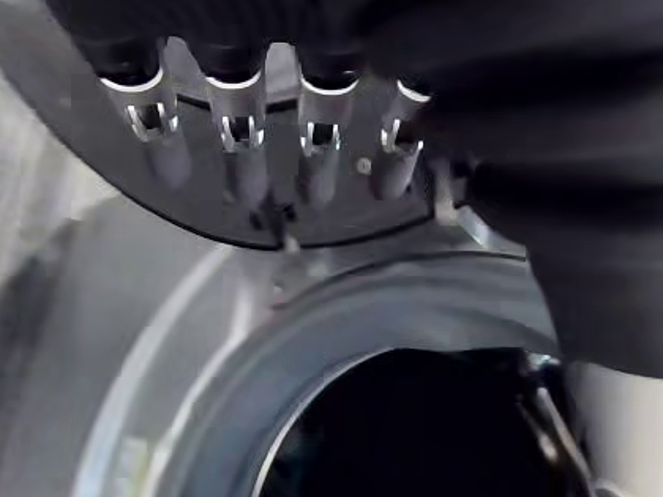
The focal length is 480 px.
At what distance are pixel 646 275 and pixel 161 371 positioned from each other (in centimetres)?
34.9

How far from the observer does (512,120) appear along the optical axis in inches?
2.43

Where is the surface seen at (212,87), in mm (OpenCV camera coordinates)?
(-35, -47, 142)

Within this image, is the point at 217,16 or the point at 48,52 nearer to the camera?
the point at 217,16

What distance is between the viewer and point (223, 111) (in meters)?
0.15

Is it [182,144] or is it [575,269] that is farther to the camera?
[182,144]

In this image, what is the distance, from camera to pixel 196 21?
0.251 feet

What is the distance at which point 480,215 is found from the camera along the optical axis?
79mm

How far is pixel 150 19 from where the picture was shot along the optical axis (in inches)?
3.10

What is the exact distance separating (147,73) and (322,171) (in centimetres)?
7.0

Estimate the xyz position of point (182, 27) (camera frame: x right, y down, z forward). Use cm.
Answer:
(-2.4, -3.6, 7.9)

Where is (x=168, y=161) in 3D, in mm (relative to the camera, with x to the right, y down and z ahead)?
(-54, -29, 160)

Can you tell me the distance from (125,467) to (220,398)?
0.11 metres

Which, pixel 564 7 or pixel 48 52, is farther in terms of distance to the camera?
pixel 48 52

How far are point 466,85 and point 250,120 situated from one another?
10.1 cm

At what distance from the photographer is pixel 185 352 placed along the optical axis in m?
0.35

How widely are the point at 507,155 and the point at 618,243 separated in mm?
18

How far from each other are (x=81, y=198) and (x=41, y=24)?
1.417 feet

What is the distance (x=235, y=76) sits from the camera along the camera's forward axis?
0.444 ft

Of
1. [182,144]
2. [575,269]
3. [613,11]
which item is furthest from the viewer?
[182,144]

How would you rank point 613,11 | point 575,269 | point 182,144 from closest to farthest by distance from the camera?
point 613,11, point 575,269, point 182,144

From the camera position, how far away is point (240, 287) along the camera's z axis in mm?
327

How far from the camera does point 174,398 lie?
34.4 cm
